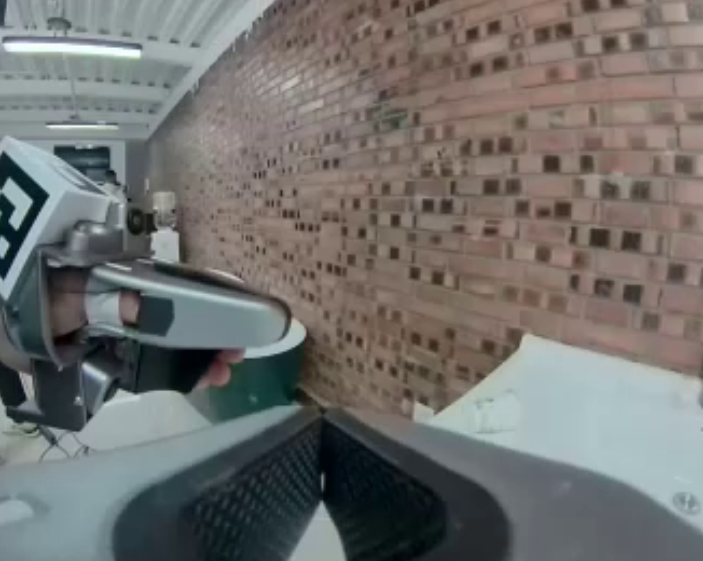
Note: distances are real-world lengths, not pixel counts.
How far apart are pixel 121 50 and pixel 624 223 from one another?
3.281 meters

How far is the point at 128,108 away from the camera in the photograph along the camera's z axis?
4.027 metres

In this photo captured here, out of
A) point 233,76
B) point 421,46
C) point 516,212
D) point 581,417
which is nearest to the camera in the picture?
point 581,417

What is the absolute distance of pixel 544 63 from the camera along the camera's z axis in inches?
27.98

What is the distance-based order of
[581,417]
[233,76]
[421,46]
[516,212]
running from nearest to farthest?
1. [581,417]
2. [516,212]
3. [421,46]
4. [233,76]

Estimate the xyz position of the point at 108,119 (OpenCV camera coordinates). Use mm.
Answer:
(-3862, -2498, 4004)

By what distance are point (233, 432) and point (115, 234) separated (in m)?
0.150

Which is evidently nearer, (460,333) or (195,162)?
(460,333)

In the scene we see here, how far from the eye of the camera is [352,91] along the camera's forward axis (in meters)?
1.242

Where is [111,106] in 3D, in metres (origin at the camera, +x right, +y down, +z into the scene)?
(-3.693, -2.612, 3.817)

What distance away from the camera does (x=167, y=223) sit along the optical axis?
3179 mm

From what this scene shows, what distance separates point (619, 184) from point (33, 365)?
1.021 metres

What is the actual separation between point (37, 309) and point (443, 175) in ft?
3.499

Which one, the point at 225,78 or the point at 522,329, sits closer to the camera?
the point at 522,329

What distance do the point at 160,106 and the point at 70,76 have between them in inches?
58.92

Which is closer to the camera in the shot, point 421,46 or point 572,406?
point 572,406

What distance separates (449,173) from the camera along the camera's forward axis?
1000 millimetres

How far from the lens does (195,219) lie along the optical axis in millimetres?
2996

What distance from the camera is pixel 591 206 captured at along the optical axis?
71.9 centimetres

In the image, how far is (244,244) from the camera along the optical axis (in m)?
2.193

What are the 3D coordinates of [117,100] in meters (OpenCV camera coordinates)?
(-3.532, -2.669, 3.760)

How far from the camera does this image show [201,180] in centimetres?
275.8

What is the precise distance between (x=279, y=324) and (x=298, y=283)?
5.192 feet
